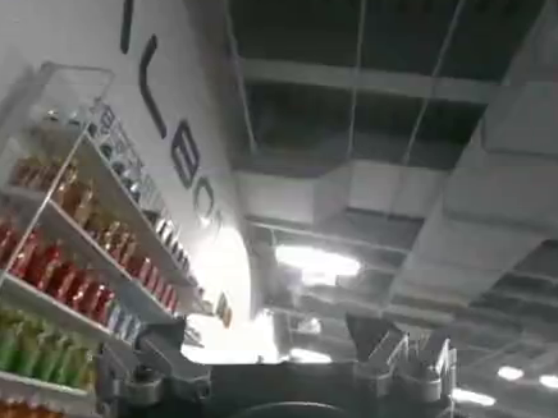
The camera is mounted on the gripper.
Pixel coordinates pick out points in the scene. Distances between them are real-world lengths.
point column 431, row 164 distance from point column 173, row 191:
293 cm
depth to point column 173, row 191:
367 cm
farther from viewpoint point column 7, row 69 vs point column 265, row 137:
point column 265, row 137
